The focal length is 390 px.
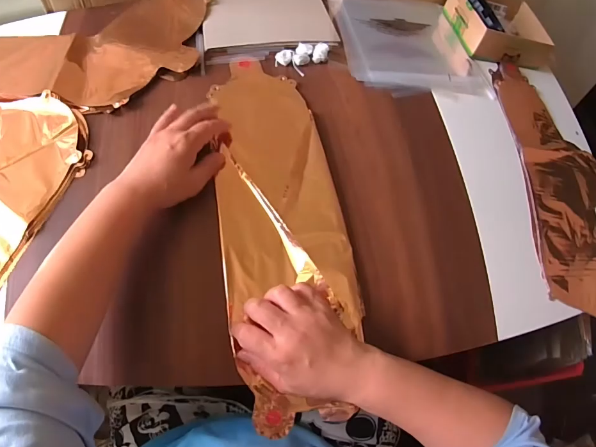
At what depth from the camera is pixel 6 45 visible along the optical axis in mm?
462

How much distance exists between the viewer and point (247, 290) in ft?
1.280

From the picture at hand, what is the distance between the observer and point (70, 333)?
0.253 meters

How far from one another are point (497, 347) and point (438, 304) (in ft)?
1.068

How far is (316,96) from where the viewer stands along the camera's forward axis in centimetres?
49.6

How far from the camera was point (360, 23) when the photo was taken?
565 mm

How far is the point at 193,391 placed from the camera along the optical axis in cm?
57.7

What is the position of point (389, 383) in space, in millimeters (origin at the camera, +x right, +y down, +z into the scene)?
(86, 139, 322)

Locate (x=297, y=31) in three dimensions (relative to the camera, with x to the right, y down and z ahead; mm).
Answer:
(9, -276, 525)

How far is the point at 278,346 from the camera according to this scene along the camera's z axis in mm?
322

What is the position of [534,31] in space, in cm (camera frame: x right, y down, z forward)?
(45.9, -33.4, 56.6)

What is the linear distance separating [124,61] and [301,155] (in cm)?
27.4

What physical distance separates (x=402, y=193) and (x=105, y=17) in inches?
20.46

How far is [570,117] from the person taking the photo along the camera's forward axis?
583mm

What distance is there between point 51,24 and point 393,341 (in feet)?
2.220

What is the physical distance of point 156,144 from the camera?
0.371m
